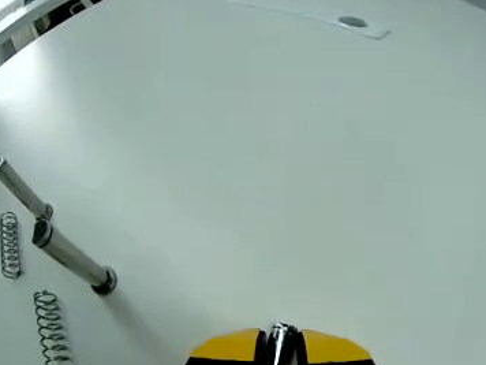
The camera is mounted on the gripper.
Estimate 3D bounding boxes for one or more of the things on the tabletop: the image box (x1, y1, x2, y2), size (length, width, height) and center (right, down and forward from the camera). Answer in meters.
- metal cylinder: [33, 219, 117, 295], [0.015, 0.011, 0.059], [-0.080, 0.037, 0.118] m

